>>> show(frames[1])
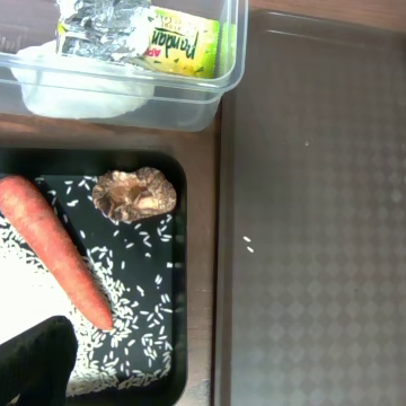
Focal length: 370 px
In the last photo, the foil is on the left.
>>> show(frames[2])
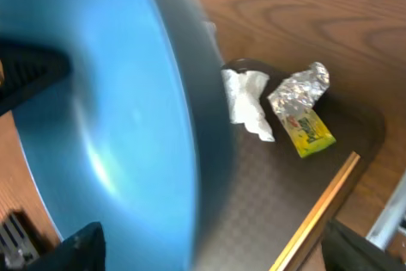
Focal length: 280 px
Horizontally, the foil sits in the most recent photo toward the right.
